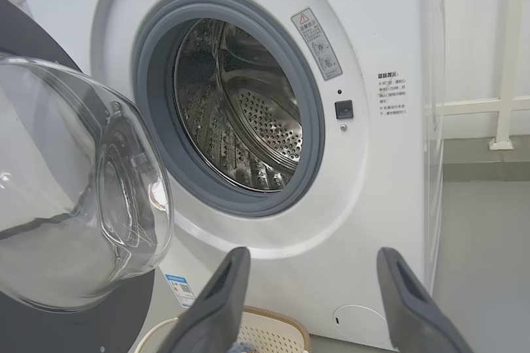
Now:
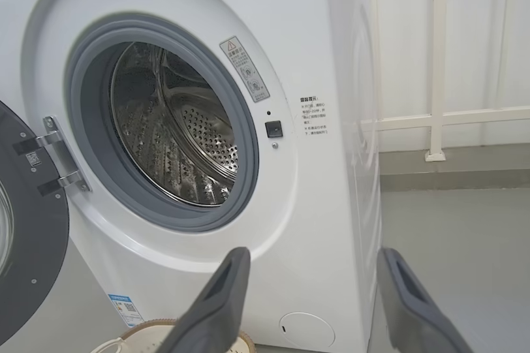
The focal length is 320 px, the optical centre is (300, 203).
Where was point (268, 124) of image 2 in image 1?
[338, 104]
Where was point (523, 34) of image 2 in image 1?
out of view
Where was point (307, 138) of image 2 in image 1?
[381, 119]
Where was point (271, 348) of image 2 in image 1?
[325, 339]
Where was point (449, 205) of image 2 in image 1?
[515, 199]
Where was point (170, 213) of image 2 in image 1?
[228, 197]
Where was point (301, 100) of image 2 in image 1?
[378, 76]
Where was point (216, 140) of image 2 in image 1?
[271, 125]
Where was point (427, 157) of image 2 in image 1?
[492, 145]
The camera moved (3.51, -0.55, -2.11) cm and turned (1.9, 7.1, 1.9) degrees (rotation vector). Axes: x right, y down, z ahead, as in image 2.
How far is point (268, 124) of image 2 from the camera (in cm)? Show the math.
In image 1: (338, 104)
Lens distortion: small
With the camera's turn undone = (338, 104) rotated by (-1.9, -7.1, -1.9) degrees = (295, 116)
Disparity in x = 295 - 268 = 27 px
Pixels from centre = 295 - 300 = -5 px
Depth = (focal length * move right - pixels from centre * move ahead) / disparity = (320 * 3.51 - (-5) * (-2.11)) / 27 = (1123.2 - 10.55) / 27 = 1112.65 / 27 = 41.2 cm
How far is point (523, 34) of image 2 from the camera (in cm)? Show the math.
In image 1: out of view, so can't triangulate
Estimated depth: about 89.1 cm
